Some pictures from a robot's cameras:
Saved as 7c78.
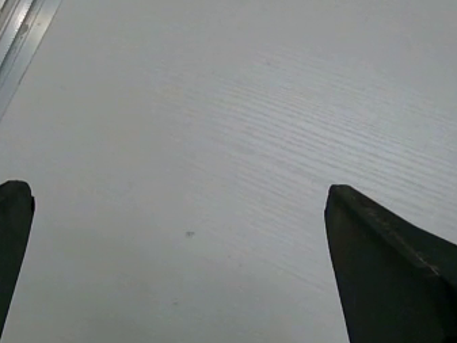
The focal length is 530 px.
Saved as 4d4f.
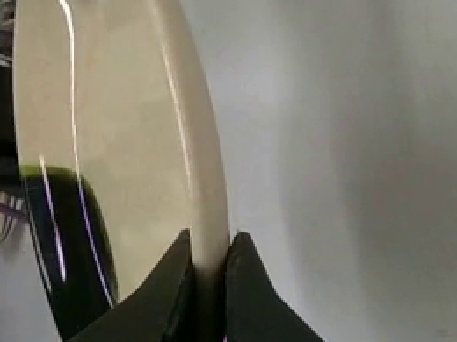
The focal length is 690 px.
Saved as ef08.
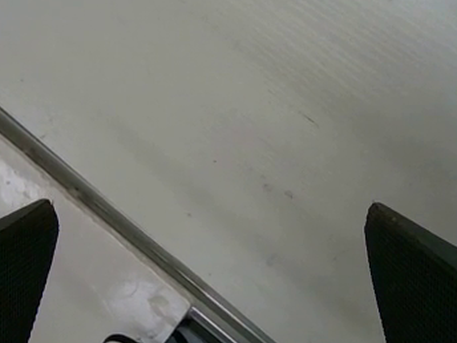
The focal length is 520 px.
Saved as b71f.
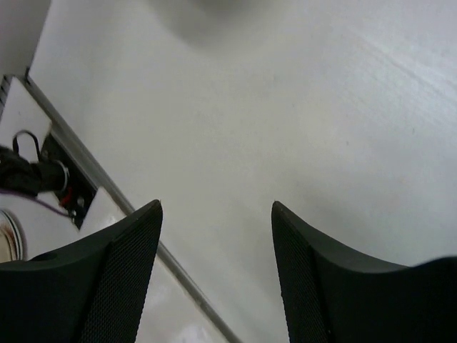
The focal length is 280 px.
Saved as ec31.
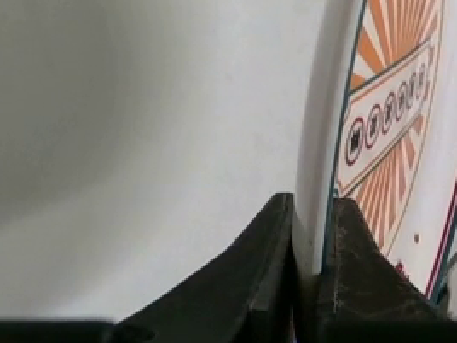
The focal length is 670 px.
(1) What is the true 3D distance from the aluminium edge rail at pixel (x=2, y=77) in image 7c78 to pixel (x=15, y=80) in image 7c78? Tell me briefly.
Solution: Estimated: 0.012 m.
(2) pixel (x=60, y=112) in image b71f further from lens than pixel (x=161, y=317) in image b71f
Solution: yes
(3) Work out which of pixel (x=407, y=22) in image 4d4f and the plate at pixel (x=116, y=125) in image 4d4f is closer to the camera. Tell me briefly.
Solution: The nearer one is the plate at pixel (x=116, y=125) in image 4d4f.
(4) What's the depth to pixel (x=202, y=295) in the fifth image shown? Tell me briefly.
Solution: Approximately 0.091 m.
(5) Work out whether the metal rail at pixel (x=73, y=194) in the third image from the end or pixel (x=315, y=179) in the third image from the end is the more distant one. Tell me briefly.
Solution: Farther: the metal rail at pixel (x=73, y=194) in the third image from the end
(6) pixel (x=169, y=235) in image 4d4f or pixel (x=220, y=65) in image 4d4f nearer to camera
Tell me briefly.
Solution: Going with pixel (x=169, y=235) in image 4d4f.
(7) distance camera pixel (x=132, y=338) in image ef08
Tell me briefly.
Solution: Roughly 0.444 m.
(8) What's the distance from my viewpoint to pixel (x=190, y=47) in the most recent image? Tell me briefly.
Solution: Roughly 0.341 m from the viewpoint.
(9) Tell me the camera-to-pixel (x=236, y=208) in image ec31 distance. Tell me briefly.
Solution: Roughly 0.413 m.
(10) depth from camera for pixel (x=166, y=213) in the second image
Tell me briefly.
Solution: Depth: 0.177 m.
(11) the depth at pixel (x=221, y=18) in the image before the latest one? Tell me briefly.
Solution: Its depth is about 0.374 m.
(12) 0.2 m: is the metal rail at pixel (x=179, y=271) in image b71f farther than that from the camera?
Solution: yes
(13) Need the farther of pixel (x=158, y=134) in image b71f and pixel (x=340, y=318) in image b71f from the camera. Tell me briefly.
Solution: Pixel (x=158, y=134) in image b71f is the farther one.
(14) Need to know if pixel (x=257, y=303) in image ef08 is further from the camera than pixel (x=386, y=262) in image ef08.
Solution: yes
